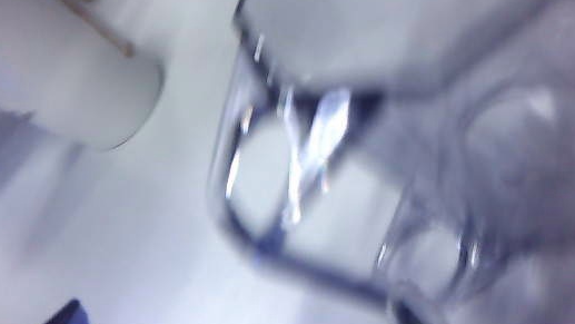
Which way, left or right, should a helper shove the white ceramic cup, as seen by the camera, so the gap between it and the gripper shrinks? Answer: Right
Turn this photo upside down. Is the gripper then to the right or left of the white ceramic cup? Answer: Left
